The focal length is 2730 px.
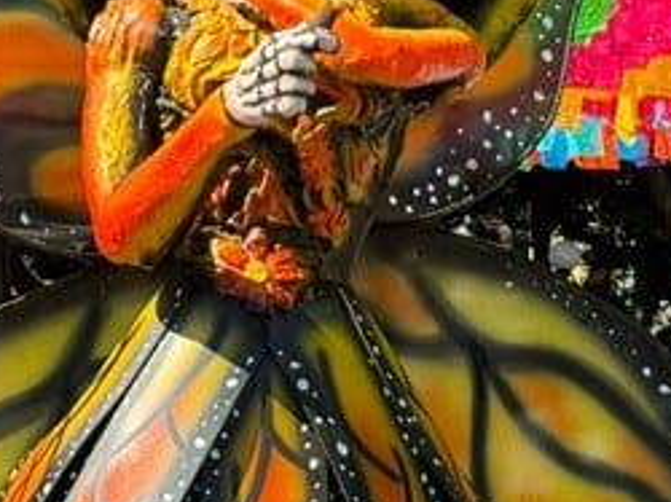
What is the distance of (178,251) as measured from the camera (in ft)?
13.0

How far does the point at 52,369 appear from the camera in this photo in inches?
170

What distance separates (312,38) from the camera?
3.68 meters

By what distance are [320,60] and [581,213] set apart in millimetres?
17825

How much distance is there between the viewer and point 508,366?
440 cm

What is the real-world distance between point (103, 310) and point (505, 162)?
0.70 metres

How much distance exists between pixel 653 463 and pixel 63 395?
3.10 ft

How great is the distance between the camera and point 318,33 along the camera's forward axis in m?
3.69

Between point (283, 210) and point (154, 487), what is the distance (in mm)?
450

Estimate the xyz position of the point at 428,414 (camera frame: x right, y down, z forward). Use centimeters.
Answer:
(14, 26, 429)

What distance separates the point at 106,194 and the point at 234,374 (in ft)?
1.04

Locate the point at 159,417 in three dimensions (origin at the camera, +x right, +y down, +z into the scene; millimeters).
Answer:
(-248, 235, 3862)

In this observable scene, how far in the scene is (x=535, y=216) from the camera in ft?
68.4

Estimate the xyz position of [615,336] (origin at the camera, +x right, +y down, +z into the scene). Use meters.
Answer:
(0.45, 0.14, 4.41)

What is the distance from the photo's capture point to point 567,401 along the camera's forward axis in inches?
173

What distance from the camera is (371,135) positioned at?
4.02 meters

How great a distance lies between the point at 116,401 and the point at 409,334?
637mm

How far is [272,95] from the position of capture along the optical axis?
12.0 feet
